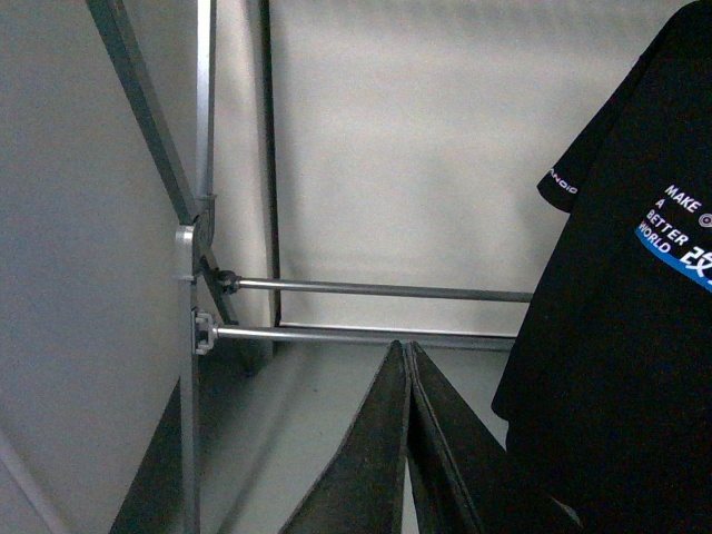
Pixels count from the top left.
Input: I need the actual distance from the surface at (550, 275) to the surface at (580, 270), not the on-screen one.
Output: About 5.5 cm apart.
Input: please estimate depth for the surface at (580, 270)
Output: Looks like 65.8 cm.
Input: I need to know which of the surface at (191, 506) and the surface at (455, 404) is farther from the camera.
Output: The surface at (191, 506) is the farther one.
